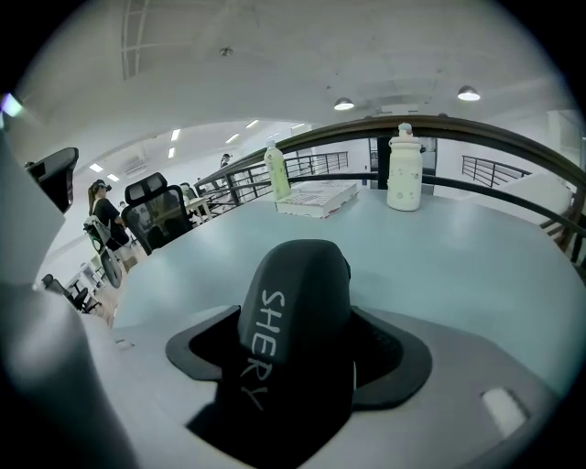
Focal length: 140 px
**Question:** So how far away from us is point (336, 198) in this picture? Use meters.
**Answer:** 0.339

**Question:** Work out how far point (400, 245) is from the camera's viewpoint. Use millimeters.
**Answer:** 183

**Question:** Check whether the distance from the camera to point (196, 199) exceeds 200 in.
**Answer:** No

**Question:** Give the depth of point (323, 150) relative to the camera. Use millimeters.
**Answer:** 5696

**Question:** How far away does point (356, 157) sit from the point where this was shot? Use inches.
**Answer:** 268.7

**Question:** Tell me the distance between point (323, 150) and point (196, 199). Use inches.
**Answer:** 232.2

